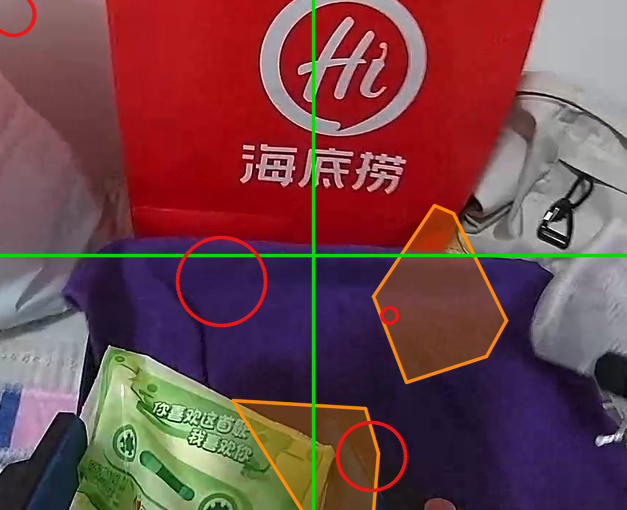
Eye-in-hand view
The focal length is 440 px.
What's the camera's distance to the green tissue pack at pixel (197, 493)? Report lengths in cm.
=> Close to 9.6 centimeters.
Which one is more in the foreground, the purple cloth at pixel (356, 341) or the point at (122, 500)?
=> It looks like the point at (122, 500) is nearer.
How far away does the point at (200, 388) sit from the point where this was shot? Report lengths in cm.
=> I'd estimate 11.3 centimeters.
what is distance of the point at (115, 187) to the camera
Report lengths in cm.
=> About 26.7 centimeters from the camera.
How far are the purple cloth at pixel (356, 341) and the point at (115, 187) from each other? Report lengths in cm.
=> The distance is about 18.5 centimeters.
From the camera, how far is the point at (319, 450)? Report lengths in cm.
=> Its depth is about 10.7 centimeters.
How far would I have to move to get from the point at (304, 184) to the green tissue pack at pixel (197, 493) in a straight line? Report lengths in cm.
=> Straight line: 19.3 centimeters.
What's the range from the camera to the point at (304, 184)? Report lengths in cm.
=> Looks like 25.9 centimeters.
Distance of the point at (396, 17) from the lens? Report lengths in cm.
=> It's about 19.4 centimeters away.
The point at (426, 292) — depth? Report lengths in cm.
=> Roughly 31.0 centimeters from the viewpoint.
